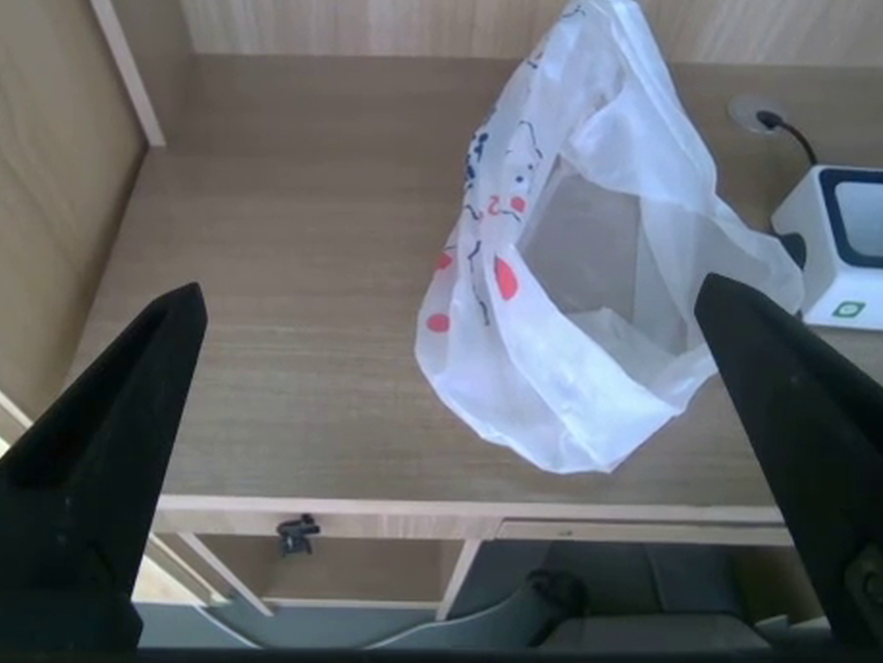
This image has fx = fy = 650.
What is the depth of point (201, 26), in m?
0.642
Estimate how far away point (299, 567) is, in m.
0.961
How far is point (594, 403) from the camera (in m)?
0.368
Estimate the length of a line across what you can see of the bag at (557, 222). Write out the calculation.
Actual span ≈ 23.3 cm
Opposite edges: (476, 132), (701, 383)
Span in pixels = sqrt((701 - 476)^2 + (383 - 132)^2) = 337 px
